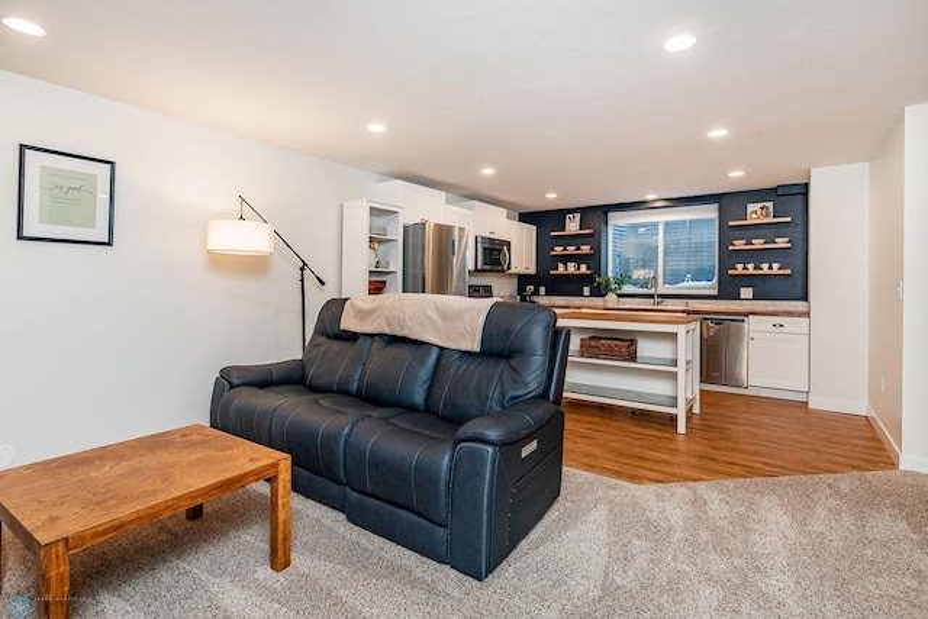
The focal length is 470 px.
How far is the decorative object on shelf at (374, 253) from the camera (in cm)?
459.4
